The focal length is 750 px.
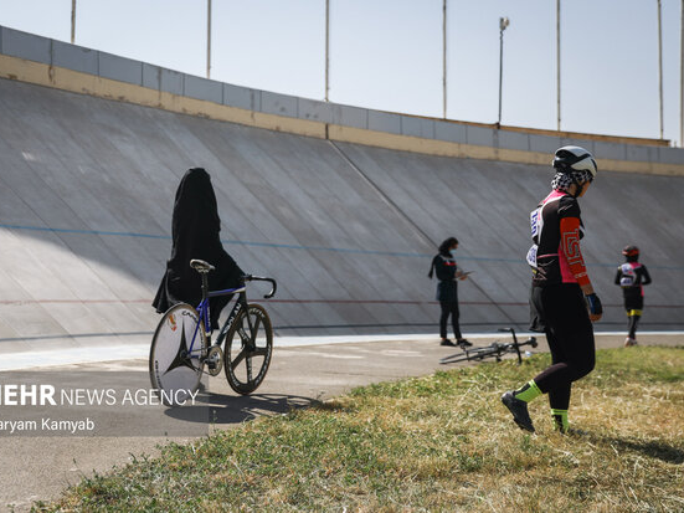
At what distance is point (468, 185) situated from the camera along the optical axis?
23.3 metres

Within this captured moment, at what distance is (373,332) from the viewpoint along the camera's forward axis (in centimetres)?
1492

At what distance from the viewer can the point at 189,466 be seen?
3.84 metres

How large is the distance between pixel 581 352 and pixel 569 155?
4.31 feet

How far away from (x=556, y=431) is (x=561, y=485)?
133 cm

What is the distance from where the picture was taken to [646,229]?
24.8 meters

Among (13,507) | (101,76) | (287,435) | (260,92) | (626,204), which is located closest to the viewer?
(13,507)

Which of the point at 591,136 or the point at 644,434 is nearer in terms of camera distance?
the point at 644,434

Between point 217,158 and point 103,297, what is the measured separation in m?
7.18

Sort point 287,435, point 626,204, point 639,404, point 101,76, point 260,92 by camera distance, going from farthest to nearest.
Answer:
point 626,204, point 260,92, point 101,76, point 639,404, point 287,435

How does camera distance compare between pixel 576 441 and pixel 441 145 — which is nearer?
pixel 576 441

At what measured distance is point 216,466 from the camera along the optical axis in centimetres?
381

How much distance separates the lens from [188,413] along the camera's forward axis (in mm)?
5532

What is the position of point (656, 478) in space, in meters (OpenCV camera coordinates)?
(1.60, 1.13, 3.87)

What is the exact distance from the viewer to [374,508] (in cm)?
325

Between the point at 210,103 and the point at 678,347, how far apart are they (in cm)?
1296

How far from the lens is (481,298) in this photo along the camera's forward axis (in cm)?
1804

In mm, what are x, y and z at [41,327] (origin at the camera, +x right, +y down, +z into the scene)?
(-4200, 989, 10431)

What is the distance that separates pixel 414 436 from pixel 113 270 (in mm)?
9022

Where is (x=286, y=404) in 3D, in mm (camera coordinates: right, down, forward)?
(-447, 1180, 6000)

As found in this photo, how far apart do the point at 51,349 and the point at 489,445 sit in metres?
7.28

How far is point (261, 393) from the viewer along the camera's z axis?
6612 mm

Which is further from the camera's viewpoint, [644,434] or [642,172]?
[642,172]
